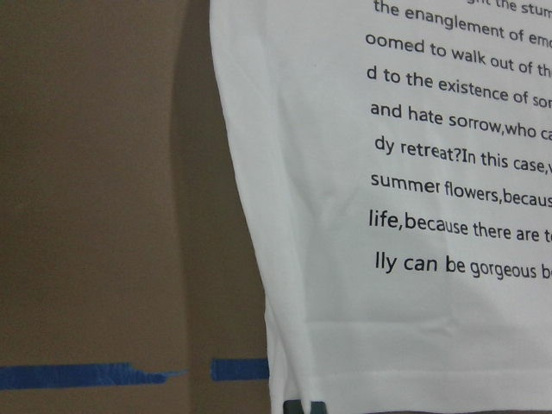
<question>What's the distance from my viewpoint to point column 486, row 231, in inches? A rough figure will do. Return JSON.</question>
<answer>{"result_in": 9}</answer>
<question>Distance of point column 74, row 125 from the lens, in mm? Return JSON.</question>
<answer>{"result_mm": 200}</answer>
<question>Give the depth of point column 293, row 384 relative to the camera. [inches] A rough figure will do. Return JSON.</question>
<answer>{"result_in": 7}</answer>
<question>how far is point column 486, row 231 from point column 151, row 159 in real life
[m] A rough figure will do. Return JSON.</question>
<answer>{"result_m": 0.19}</answer>
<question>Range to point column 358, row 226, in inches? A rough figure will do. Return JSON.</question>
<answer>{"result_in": 9}</answer>
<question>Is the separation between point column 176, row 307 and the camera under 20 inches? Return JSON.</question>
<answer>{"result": true}</answer>
